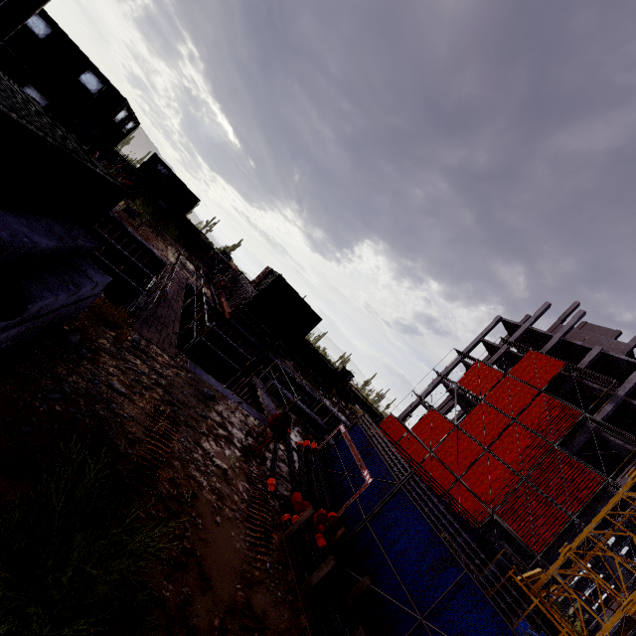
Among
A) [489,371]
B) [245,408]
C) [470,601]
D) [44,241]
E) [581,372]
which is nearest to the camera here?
[44,241]

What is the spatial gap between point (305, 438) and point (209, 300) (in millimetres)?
12599

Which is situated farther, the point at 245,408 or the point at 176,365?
the point at 245,408

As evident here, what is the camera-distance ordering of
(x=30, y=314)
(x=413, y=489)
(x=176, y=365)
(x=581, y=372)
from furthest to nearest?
(x=581, y=372)
(x=413, y=489)
(x=176, y=365)
(x=30, y=314)

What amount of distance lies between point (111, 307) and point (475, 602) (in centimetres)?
1010

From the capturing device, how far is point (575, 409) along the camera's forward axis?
94.2ft

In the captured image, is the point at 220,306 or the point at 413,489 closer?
the point at 413,489

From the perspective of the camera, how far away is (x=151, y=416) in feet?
19.7

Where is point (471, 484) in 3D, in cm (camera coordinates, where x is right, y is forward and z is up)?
(1445, 2994, -1567)

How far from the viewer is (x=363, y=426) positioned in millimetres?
11383

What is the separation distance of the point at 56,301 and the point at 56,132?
3065 mm

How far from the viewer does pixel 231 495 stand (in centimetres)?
615

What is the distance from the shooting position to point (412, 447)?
1428 inches

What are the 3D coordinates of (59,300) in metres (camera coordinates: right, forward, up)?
(-3.77, 4.64, 0.25)

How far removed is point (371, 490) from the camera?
7980 mm

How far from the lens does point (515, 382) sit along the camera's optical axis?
111 ft

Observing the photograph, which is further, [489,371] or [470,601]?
[489,371]

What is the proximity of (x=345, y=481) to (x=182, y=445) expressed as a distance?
505cm

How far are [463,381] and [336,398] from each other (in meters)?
15.8

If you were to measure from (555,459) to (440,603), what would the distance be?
101 feet

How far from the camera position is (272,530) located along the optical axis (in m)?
6.35

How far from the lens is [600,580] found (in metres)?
14.7

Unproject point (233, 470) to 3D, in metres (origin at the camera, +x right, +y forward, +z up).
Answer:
(-1.85, 6.93, -3.32)
